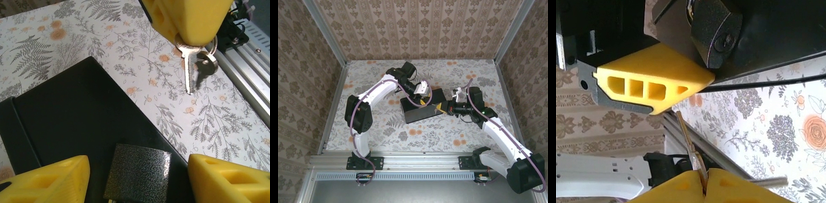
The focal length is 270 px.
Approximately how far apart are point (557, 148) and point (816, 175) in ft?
2.235

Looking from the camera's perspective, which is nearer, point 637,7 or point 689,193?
point 689,193

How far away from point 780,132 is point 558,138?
24.55 inches

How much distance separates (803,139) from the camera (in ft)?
1.059

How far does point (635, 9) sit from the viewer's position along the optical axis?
18.0 cm

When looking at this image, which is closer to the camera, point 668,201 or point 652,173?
point 668,201

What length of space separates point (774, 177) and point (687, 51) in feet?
0.853

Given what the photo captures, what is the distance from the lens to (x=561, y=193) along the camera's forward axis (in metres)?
0.406

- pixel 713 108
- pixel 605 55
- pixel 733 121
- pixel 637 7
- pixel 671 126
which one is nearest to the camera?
pixel 605 55

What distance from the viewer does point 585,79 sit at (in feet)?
0.522

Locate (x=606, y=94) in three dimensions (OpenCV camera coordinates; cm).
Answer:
(-4.9, -0.4, 15.7)

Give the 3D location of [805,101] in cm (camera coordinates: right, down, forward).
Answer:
(13.7, 0.0, 31.5)

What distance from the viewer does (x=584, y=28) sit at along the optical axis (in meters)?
0.154

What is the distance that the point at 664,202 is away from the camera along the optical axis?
0.073m

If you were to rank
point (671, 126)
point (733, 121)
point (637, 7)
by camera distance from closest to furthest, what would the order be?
1. point (637, 7)
2. point (733, 121)
3. point (671, 126)

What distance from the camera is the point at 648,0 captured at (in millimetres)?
754

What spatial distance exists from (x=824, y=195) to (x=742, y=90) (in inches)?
7.66

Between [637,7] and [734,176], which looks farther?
[637,7]

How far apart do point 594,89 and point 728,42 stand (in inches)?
3.25

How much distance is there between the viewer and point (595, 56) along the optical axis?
16.0 cm

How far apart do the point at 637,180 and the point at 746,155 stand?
188 millimetres

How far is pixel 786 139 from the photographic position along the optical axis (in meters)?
0.352

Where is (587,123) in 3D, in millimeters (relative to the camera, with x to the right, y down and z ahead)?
(-292, 60, 769)
